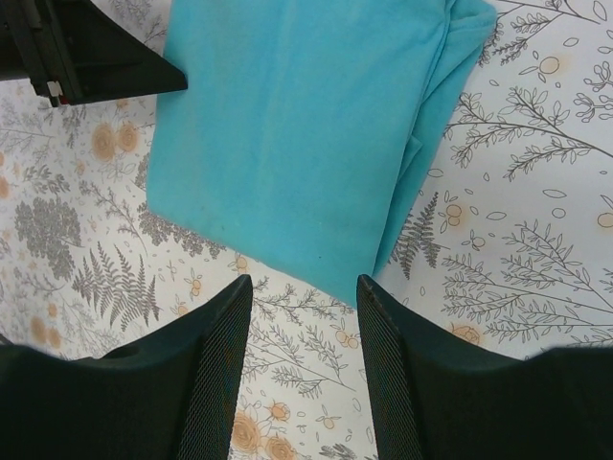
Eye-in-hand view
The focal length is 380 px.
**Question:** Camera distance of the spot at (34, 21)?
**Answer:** 0.230 metres

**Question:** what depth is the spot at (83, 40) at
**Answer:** 0.252 metres

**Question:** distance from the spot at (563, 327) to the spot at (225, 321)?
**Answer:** 0.209 metres

